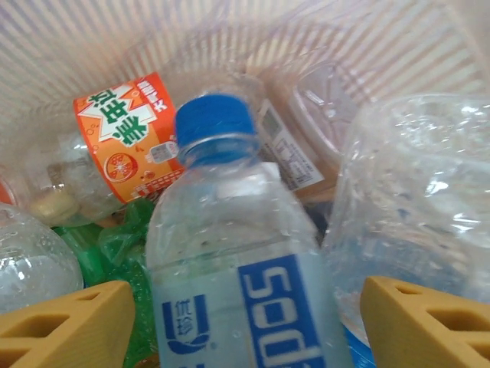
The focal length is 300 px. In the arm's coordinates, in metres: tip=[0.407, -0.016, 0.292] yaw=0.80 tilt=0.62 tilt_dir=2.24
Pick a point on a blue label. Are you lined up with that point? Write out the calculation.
Blue label: at (285, 337)
Going straight down, the gripper lands at: (244, 291)
Error right in the picture ≈ 0.010 m
Error up in the picture ≈ -0.010 m
Picture right, in the arm's axes = (cos(yaw), sin(yaw)) = (cos(0.80), sin(0.80)) = (0.697, 0.717)
Picture up, in the arm's axes = (-sin(yaw), cos(yaw)) = (-0.717, 0.697)
Move = error right × picture right + error up × picture up = 0.010 × (0.697, 0.717) + (-0.010) × (-0.717, 0.697) = (0.014, 0.000) m
New position = tip + move = (0.407, -0.016) + (0.014, 0.000) = (0.421, -0.016) m
Length of the move = √(0.014² + 0.000²) = 0.014 m
Lined up (within 0.02 m)? 0.014 < 0.02, so yes
